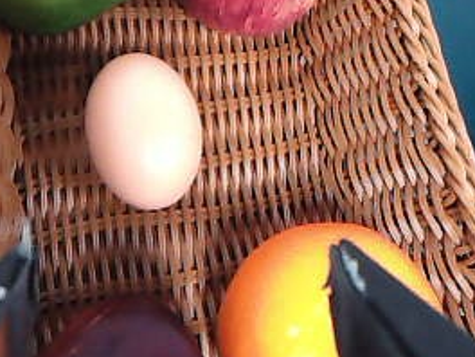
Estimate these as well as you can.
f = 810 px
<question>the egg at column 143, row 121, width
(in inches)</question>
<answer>The egg at column 143, row 121: about 1.7 inches.</answer>
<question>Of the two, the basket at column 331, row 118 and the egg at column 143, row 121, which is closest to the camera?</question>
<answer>The egg sits closer.</answer>
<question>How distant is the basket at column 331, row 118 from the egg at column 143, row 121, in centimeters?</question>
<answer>That's roughly 9.3 centimeters.</answer>
